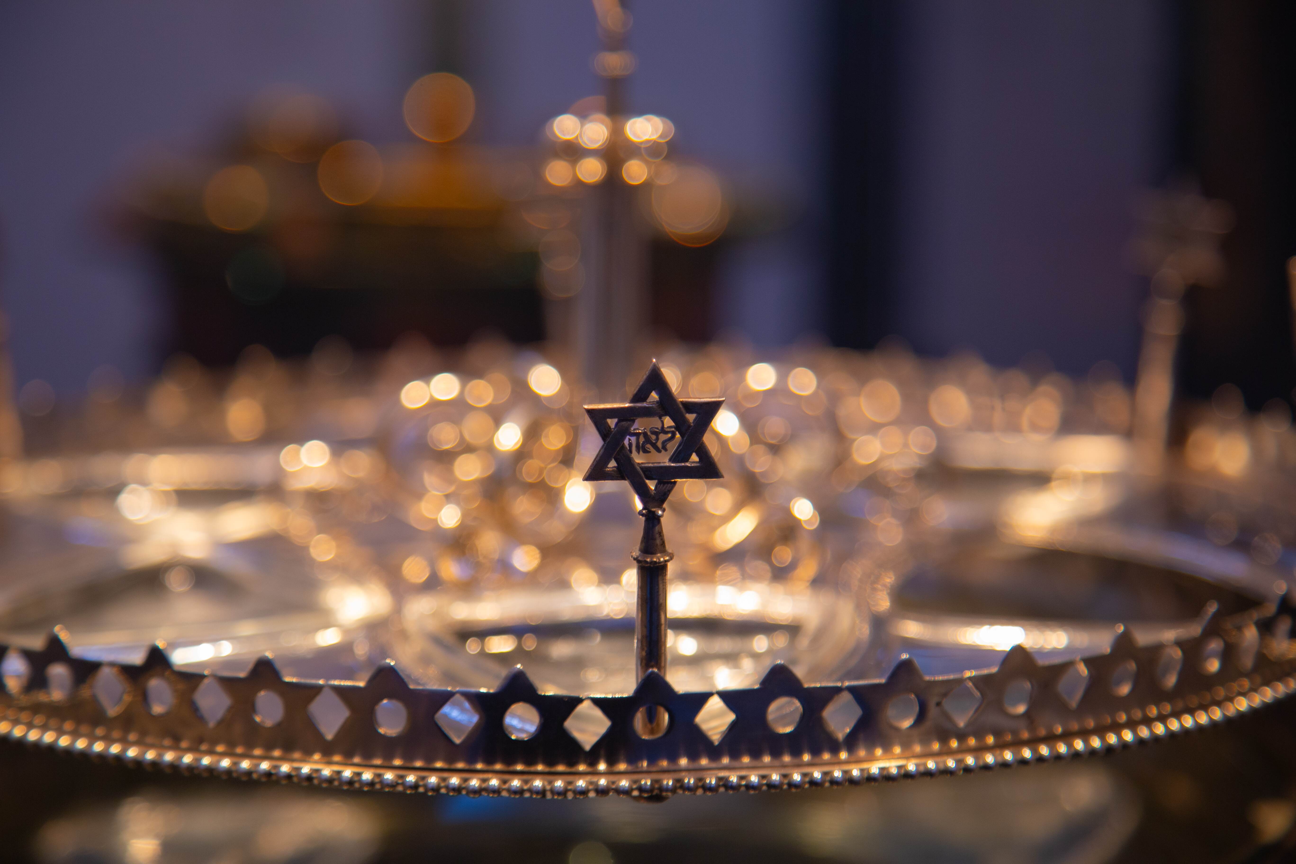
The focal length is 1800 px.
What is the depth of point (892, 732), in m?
0.383
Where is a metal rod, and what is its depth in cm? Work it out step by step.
Location: (651, 615)
Opposite edges: (651, 509), (651, 737)
Size in pixels = 737 - 509 = 228 px
Actual size ≈ 4.8 cm
Depth = focal length * actual size / size in pixels = 1800 * 4.8 / 228 = 37.9 cm
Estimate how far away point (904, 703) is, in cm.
39.0
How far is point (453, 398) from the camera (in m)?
0.538
